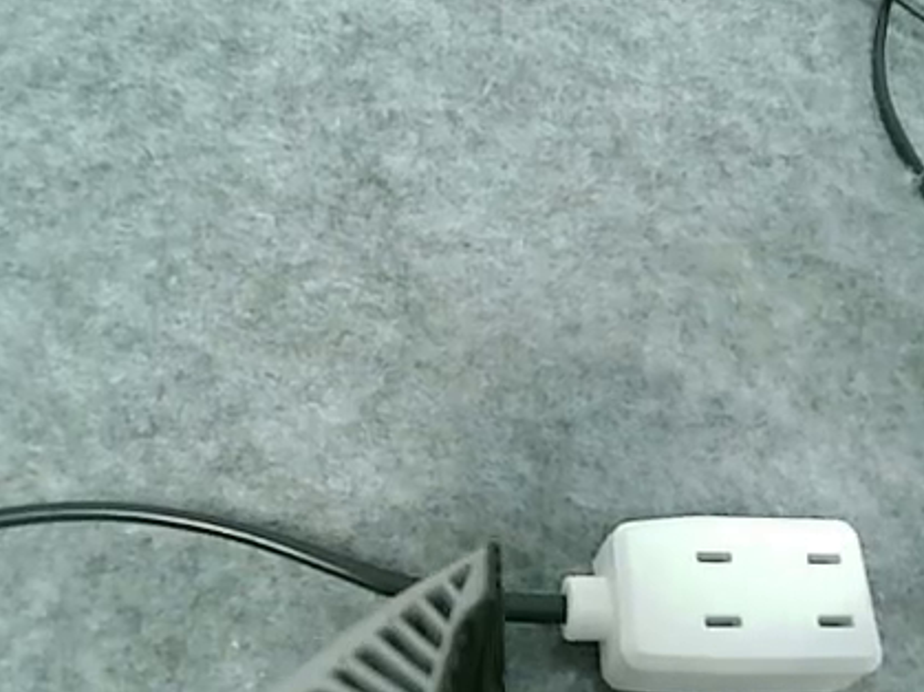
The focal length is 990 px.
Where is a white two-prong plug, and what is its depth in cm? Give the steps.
Pixel: (702, 607)
Edge pixels: (567, 607), (872, 607)
Apparent span = 872 - 567 = 305 px
Physical span ≈ 5.6 cm
Distance = focal length · physical span / apparent span = 990 · 5.6 / 305 = 18.2 cm
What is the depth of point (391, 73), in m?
0.24
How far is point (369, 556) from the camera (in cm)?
18.4
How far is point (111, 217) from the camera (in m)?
0.20
